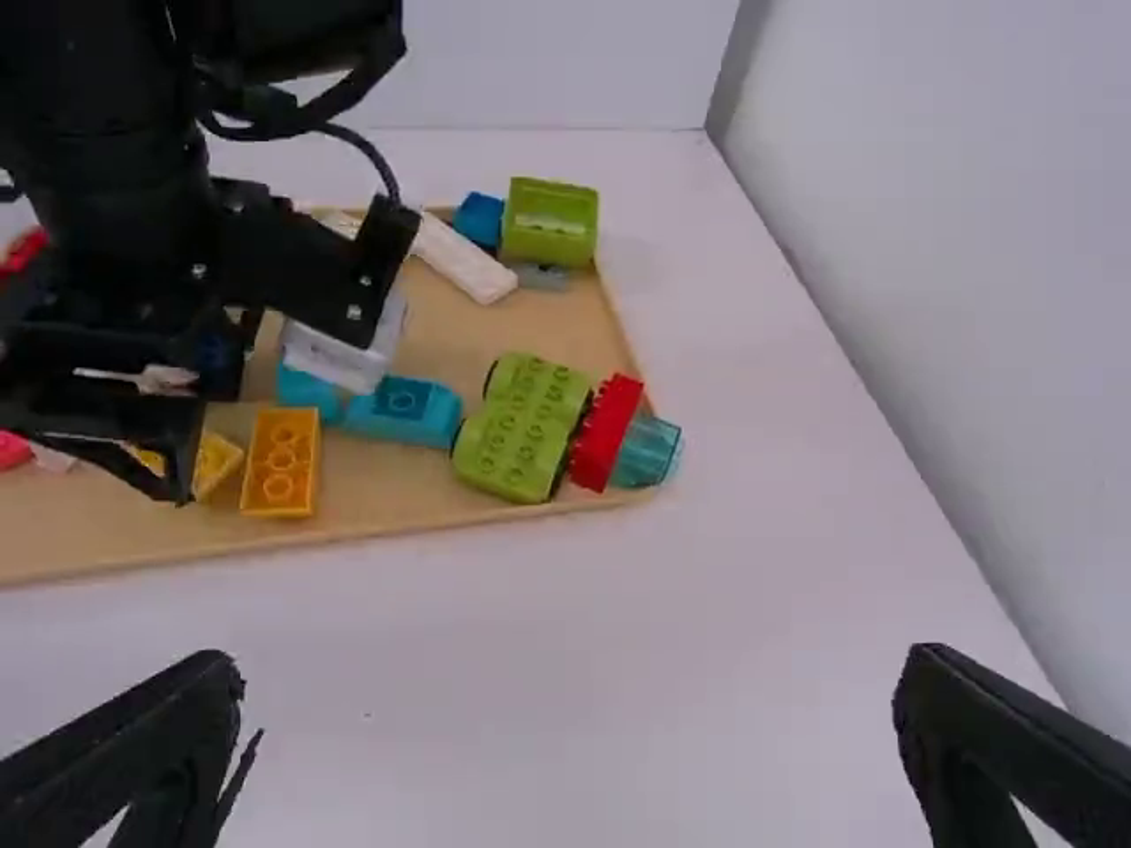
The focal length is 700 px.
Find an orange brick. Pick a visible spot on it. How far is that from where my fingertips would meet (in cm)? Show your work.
Where the fingertips would meet: at (572, 686), depth: about 9.5 cm
Orange brick: at (280, 463), depth: about 35.8 cm
Ahead = object depth - fingertip depth = 35.8 - 9.5 = 26.3 cm
Right of the fingertips: about -15.0 cm
Down from the fingertips: about -1.9 cm
Straight-line distance = sqrt(ahead^2 + right^2 + down^2) = sqrt(26.3^2 + (-15.0)^2 + (-1.9)^2) = 30.3 cm
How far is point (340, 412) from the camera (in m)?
0.389
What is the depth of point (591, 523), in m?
0.386
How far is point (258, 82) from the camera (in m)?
0.231
